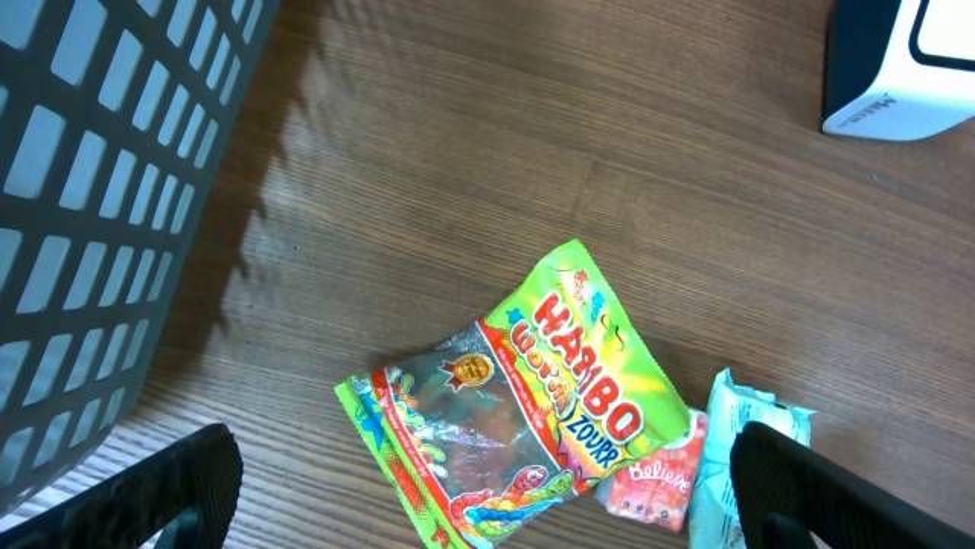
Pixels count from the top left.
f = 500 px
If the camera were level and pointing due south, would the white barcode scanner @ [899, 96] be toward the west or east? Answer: west
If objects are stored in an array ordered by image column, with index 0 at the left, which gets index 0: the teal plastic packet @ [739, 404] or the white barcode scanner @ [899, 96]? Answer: the teal plastic packet
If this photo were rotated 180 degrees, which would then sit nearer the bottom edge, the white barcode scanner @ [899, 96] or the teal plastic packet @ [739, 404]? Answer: the white barcode scanner
